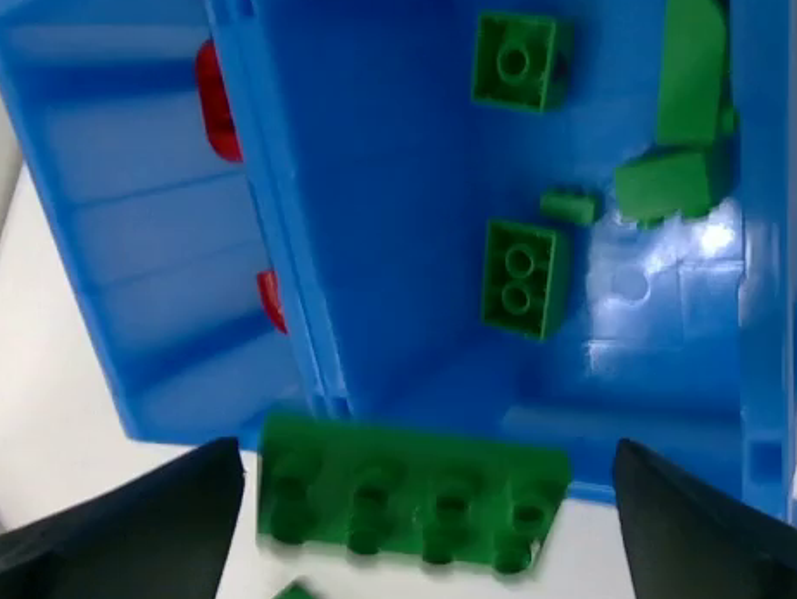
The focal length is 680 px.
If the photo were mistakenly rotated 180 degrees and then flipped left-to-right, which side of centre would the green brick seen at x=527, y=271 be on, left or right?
Right
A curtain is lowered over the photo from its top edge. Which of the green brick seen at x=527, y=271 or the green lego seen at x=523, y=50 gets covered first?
The green lego
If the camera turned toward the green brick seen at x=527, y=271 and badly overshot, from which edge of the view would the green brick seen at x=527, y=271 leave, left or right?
Left
